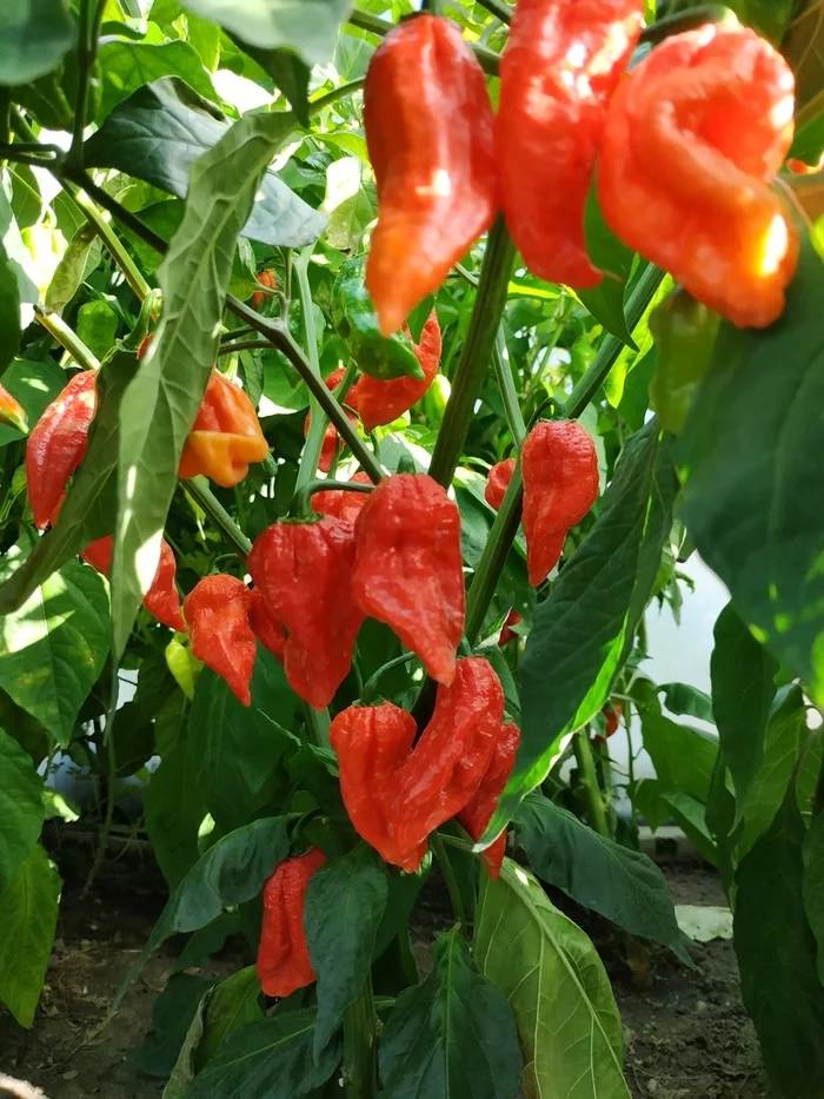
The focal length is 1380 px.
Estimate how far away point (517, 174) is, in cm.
30.2
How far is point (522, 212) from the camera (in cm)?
30.3
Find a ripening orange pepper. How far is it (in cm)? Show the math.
Position in the image: (706, 169)
Opposite edges: (688, 32), (732, 322)
Apparent size = sqrt((732 - 688)^2 + (322 - 32)^2) = 293 px
Actual size: about 6.2 cm
Distance from the camera = focal length * actual size / apparent size = 1380 * 6.2 / 293 = 29.2 cm
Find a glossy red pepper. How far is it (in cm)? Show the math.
Position in the image: (413, 568)
Opposite edges: (394, 476), (434, 679)
Apparent size = sqrt((434 - 394)^2 + (679 - 476)^2) = 207 px
Actual size: about 6.1 cm
Distance from the camera = focal length * actual size / apparent size = 1380 * 6.1 / 207 = 40.7 cm
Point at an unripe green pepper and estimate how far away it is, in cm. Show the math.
Position in the image: (680, 355)
Opposite edges: (669, 430), (689, 295)
Apparent size = sqrt((689 - 669)^2 + (430 - 295)^2) = 136 px
Actual size: about 3.1 cm
Distance from the camera = focal length * actual size / apparent size = 1380 * 3.1 / 136 = 31.5 cm
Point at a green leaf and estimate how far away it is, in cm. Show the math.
Position in the image: (180, 353)
Opposite edges: (114, 650), (246, 118)
Apparent size = sqrt((246 - 114)^2 + (650 - 118)^2) = 548 px
Actual size: about 13.1 cm
Distance from the camera = focal length * actual size / apparent size = 1380 * 13.1 / 548 = 33.0 cm
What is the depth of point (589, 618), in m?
0.365
